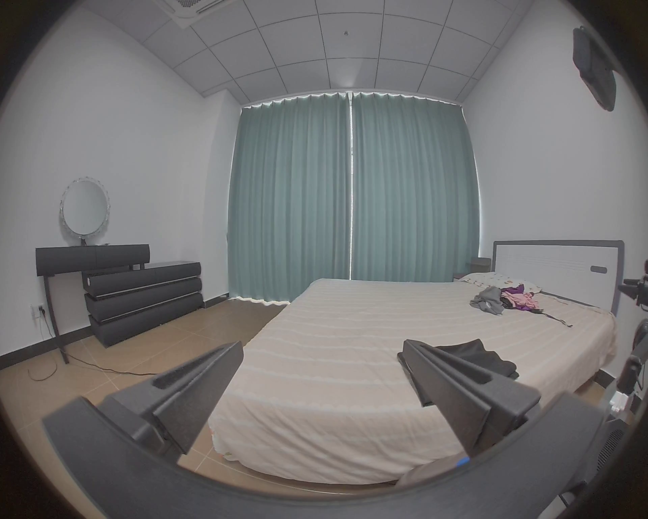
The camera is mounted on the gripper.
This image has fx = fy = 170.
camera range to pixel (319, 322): 70.7 centimetres
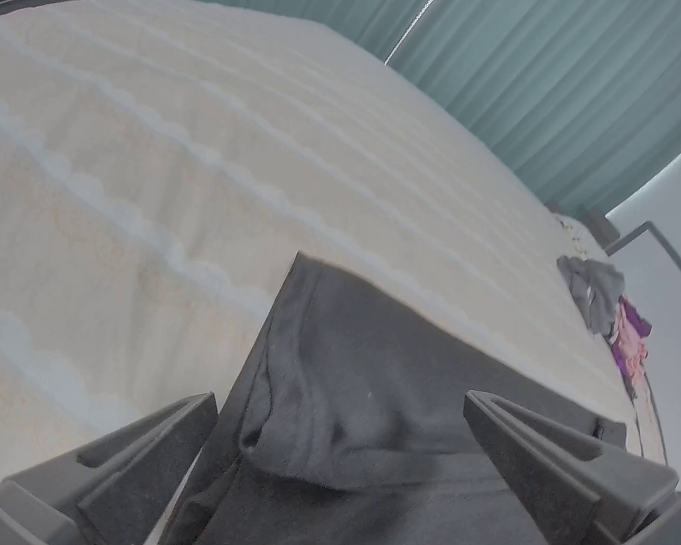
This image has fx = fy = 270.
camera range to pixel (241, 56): 27.8 centimetres
